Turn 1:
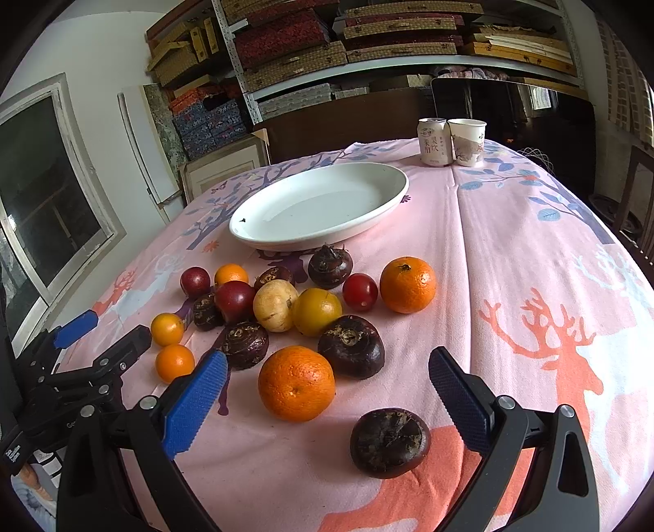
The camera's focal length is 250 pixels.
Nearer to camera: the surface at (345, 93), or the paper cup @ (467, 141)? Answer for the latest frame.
the paper cup @ (467, 141)
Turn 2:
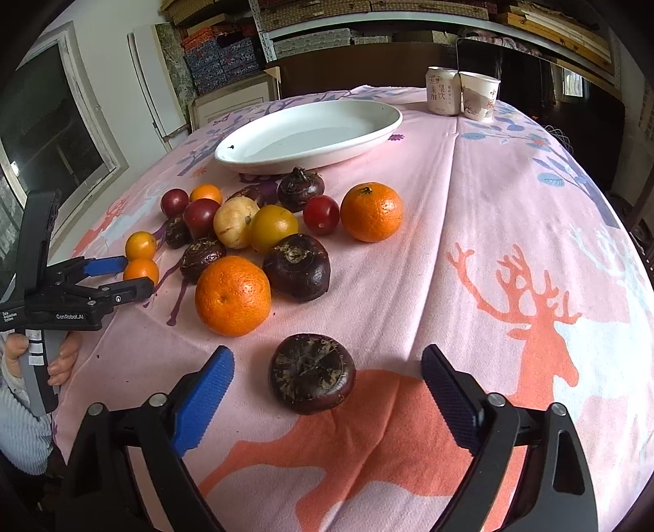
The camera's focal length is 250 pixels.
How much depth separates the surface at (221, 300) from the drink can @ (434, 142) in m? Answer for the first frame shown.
0.168 m
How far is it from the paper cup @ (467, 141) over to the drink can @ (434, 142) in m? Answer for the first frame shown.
0.062 m
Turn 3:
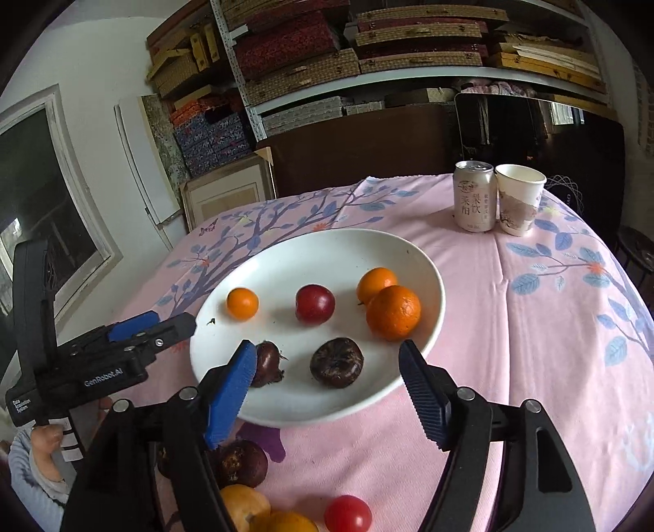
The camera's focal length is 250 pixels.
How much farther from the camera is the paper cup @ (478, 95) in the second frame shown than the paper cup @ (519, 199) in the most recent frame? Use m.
0.038 m
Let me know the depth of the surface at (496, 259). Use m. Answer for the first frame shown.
0.199 m
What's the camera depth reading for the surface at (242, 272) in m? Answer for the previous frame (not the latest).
0.132 m
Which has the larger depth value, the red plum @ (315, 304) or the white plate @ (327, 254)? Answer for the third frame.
the white plate
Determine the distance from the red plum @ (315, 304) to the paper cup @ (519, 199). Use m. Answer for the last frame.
0.277 m
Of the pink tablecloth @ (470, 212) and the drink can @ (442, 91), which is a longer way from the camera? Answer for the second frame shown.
the drink can
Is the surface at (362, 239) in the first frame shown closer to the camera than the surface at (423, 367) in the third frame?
no
